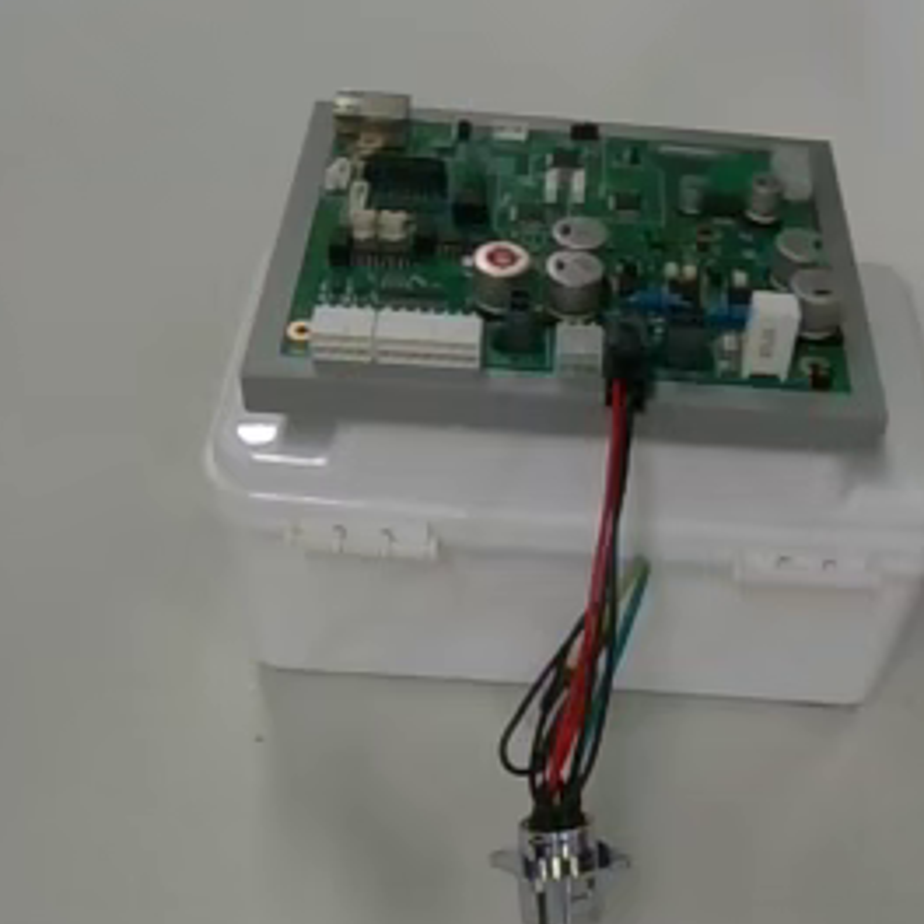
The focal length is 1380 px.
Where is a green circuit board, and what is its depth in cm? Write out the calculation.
Position in the image: (684, 243)
Endpoints: (310, 230), (830, 266)
Apparent span = √((830 − 310)² + (266 − 230)²) = 521 px
Physical span ≈ 17.2 cm
Distance from the camera = focal length × physical span / apparent span = 1380 × 17.2 / 521 = 45.6 cm
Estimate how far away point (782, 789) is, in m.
0.506
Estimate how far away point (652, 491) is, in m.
0.436
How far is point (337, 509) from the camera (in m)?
0.436
